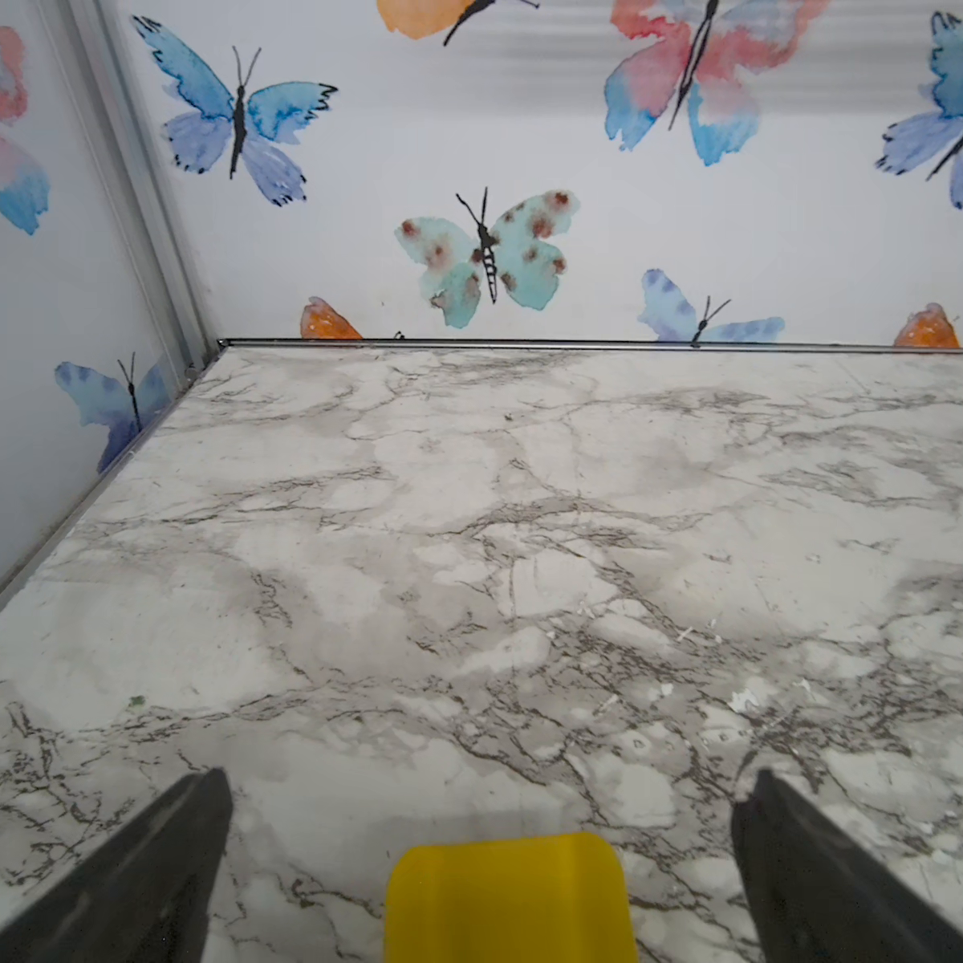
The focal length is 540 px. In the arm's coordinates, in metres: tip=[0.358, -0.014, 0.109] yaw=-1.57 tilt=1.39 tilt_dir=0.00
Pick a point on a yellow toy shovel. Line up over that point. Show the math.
Yellow toy shovel: pixel (508, 900)
Spot straight below the gripper: (476, 953)
Error right in the picture ≈ 0.009 m
Error up in the picture ≈ 0.011 m
Picture right, in the arm's axes = (cos(yaw), sin(yaw)) = (cos(-1.57), sin(-1.57)) = (0.001, -1.000)
Picture up, in the arm's axes = (-sin(yaw), cos(yaw)) = (1.000, 0.001)
Move = error right × picture right + error up × picture up = 0.009 × (0.001, -1.000) + 0.011 × (1.000, 0.001) = (0.011, -0.009) m
New position = tip + move = (0.358, -0.014) + (0.011, -0.009) = (0.369, -0.023) m
Length of the move = √(0.011² + (-0.009)²) = 0.014 m
Lined up already (within 0.02 m)? 0.014 < 0.02, so yes
